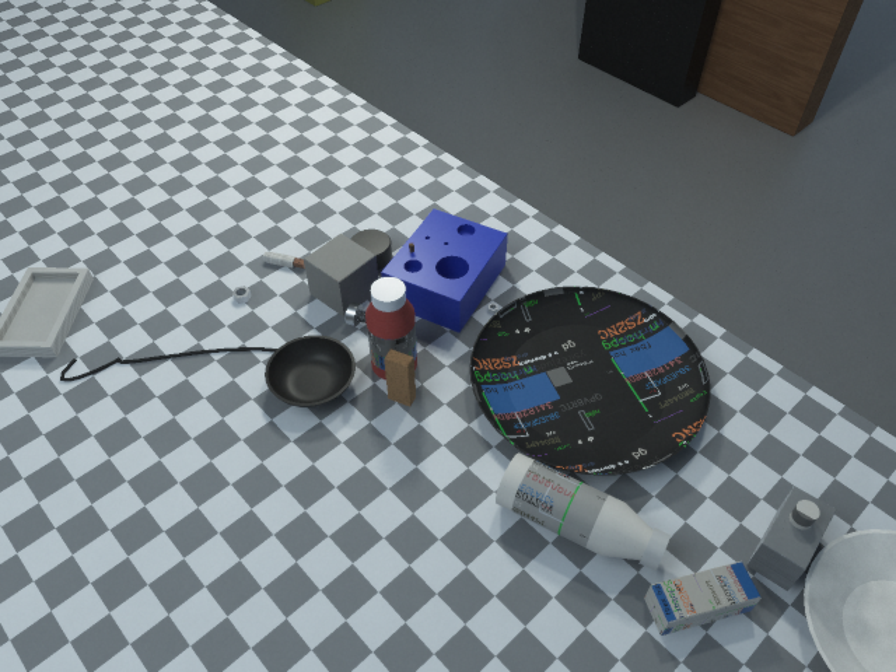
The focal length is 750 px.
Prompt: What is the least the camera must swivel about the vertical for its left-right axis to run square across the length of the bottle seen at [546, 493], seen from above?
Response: 60 degrees

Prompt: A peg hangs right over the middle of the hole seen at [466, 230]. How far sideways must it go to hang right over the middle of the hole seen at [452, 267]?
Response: 6 centimetres

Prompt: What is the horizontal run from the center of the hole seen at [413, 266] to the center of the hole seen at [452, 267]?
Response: 4 centimetres

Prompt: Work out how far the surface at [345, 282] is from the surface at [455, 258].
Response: 11 centimetres

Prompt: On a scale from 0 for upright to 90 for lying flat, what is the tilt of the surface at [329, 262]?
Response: 90 degrees

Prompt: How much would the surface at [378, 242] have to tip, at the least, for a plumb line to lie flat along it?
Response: 90 degrees

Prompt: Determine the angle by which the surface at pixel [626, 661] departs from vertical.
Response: 90 degrees

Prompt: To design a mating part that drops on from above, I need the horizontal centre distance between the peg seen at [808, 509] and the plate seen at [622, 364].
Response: 21 centimetres

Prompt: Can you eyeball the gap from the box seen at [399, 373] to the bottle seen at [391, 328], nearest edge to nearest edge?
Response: 1 centimetre

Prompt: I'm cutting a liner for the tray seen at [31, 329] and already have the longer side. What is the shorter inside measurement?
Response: 5 centimetres

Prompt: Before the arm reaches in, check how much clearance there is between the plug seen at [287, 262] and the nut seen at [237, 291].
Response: 4 centimetres

